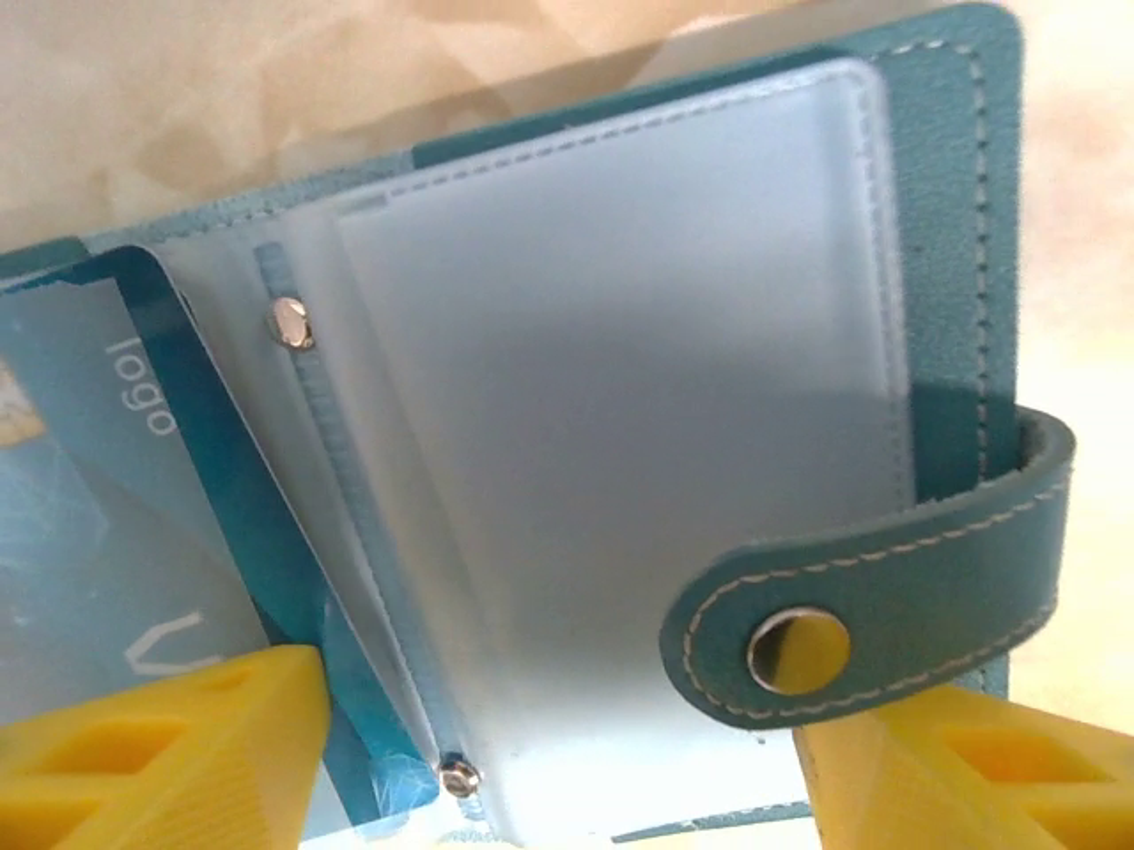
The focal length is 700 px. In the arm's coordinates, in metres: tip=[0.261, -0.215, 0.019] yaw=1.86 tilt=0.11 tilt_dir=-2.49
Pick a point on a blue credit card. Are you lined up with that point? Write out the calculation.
Blue credit card: at (155, 553)
Going straight down, the gripper lands at: (561, 685)
Gap right in the image ≈ -0.050 m
Gap up in the image ≈ 0.020 m
Image right, in the arm's axes = (cos(yaw), sin(yaw)) = (cos(1.86), sin(1.86)) = (-0.285, 0.958)
Image up, in the arm's axes = (-sin(yaw), cos(yaw)) = (-0.958, -0.285)
Move = gap right · image right + gap up · image up = -0.050 · (-0.285, 0.958) + 0.020 · (-0.958, -0.285) = (-0.005, -0.054) m
New position = tip + move = (0.261, -0.215) + (-0.005, -0.054) = (0.256, -0.269) m
Length of the move = √((-0.005)² + (-0.054)²) = 0.054 m
Lined up (within 0.02 m)? 0.054 ≥ 0.02, so no
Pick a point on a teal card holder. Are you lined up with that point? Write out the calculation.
Teal card holder: at (939, 576)
Going straight down, the gripper lands at: (561, 685)
Gap right in the image ≈ 0.034 m
Gap up in the image ≈ 0.031 m
Image right, in the arm's axes = (cos(yaw), sin(yaw)) = (cos(1.86), sin(1.86)) = (-0.285, 0.958)
Image up, in the arm's axes = (-sin(yaw), cos(yaw)) = (-0.958, -0.285)
Move = gap right · image right + gap up · image up = 0.034 · (-0.285, 0.958) + 0.031 · (-0.958, -0.285) = (-0.039, 0.024) m
New position = tip + move = (0.261, -0.215) + (-0.039, 0.024) = (0.222, -0.191) m
Length of the move = √((-0.039)² + 0.024²) = 0.046 m
Lined up (within 0.02 m)? 0.046 ≥ 0.02, so no
